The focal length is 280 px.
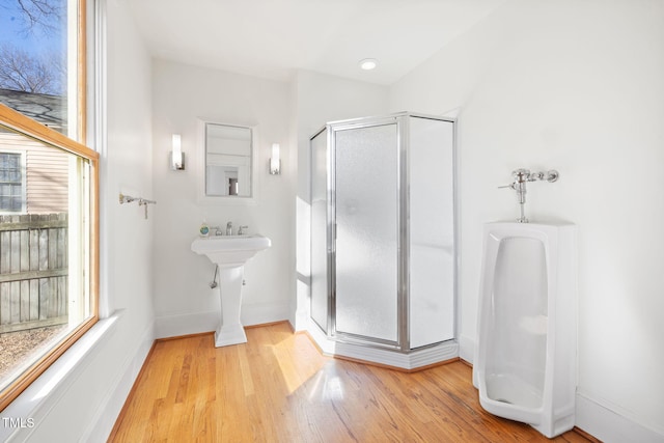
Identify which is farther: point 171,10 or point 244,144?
point 244,144

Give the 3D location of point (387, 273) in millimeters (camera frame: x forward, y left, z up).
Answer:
(2123, -420, -393)

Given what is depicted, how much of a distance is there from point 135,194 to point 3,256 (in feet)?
3.76

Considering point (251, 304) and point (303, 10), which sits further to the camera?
point (251, 304)

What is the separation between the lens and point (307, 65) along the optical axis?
2600mm

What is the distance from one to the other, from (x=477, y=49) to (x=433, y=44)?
400 mm

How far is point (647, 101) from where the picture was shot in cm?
123

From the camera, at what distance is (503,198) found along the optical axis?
185cm

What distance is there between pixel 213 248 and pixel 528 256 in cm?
220

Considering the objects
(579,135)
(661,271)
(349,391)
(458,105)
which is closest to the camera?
(661,271)

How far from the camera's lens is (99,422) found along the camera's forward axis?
1.30 meters

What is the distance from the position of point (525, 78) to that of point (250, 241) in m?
2.26

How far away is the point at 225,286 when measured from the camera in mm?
2457

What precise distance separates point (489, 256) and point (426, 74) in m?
1.72

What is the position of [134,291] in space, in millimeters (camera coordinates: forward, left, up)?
(1919, 1352, -476)

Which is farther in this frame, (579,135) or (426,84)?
(426,84)

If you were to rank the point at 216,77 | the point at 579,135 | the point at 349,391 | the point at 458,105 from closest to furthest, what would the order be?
the point at 579,135 → the point at 349,391 → the point at 458,105 → the point at 216,77

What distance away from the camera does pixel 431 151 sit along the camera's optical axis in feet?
6.98

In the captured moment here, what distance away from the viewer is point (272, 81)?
287cm

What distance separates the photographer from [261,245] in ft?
7.93

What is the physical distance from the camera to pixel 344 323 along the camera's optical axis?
2275 millimetres

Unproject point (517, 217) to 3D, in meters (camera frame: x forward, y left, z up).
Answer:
(1.76, -1.16, 0.03)

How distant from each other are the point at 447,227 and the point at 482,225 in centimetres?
37
